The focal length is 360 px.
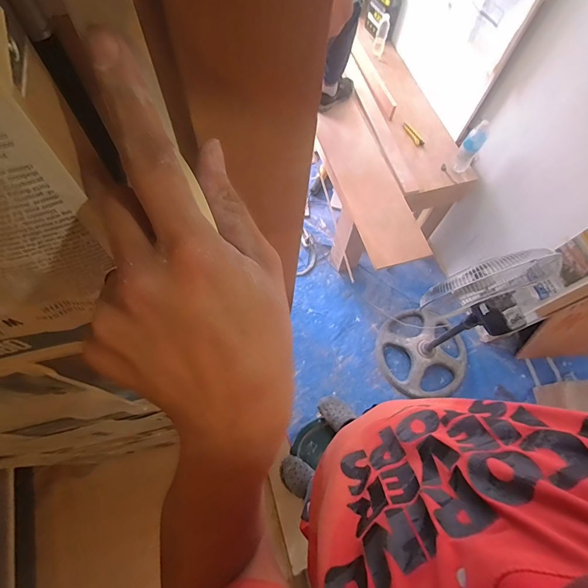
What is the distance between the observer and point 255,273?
15.9cm

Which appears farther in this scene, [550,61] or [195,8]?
[550,61]

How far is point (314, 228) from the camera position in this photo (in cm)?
218.2

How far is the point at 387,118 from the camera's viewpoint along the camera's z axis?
1.722m

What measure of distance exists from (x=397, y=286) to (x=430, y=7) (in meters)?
1.322

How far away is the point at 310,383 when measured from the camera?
1.806 metres

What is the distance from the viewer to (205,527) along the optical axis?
23.2 centimetres

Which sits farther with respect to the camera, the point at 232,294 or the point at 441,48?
the point at 441,48

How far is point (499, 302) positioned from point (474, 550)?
46.09 inches

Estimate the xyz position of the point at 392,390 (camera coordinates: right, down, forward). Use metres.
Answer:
(0.497, 0.488, 1.819)

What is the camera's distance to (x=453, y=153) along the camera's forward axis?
5.354 ft

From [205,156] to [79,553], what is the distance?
6.528ft

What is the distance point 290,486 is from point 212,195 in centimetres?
137.3

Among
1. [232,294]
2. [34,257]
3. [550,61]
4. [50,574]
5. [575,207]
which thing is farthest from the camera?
[50,574]

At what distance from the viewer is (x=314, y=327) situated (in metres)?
1.944

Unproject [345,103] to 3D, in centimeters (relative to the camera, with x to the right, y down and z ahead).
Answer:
(24.5, -90.9, 171.8)

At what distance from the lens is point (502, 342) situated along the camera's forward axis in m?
1.950

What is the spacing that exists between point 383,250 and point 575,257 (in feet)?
2.298

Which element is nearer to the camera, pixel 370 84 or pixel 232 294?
pixel 232 294

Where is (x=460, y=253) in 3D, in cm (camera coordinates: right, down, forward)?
(92.7, -22.7, 200.5)

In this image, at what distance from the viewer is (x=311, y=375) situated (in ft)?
5.985

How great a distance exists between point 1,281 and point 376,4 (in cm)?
228.6

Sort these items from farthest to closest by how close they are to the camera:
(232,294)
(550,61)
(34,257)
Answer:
(550,61) > (34,257) > (232,294)
